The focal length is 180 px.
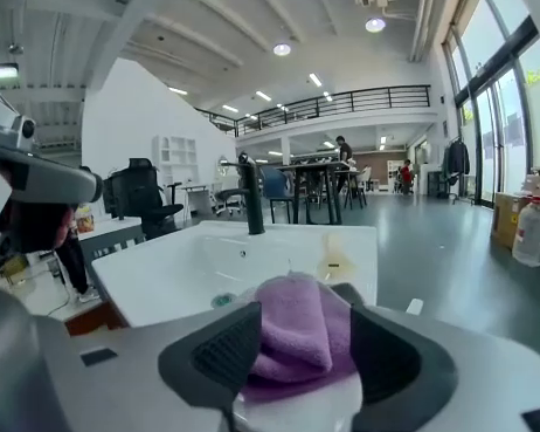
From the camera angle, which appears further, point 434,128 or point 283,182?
point 434,128

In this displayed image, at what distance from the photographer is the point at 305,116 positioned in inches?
242.24

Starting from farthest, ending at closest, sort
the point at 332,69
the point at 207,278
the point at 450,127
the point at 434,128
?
the point at 332,69 > the point at 434,128 > the point at 450,127 > the point at 207,278

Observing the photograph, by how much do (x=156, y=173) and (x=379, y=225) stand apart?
123.57 inches

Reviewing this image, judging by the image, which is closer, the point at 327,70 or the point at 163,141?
the point at 163,141

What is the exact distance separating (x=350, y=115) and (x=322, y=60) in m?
2.796

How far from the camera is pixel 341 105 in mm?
5294

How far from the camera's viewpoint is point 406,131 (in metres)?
4.574

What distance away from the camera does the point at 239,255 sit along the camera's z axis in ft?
1.420

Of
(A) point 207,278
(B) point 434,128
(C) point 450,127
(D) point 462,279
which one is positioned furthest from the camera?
(B) point 434,128

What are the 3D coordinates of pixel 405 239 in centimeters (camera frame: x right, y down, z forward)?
(130.5, 22.9, 139.2)

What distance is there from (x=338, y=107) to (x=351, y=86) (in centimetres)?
87.6

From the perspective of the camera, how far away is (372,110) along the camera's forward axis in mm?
4428

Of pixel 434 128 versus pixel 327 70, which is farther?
pixel 327 70

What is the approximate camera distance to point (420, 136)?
4.452 meters

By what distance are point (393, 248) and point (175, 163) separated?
4394mm

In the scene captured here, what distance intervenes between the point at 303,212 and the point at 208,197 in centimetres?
235.1

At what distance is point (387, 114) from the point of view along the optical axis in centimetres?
420.7

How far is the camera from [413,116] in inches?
148.53

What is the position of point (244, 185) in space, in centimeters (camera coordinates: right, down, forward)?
(-6.4, -7.6, 44.4)

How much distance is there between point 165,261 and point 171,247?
0.056 metres

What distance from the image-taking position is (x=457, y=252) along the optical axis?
0.930m

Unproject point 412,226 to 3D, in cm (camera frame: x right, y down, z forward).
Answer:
(171.5, 12.3, 170.8)
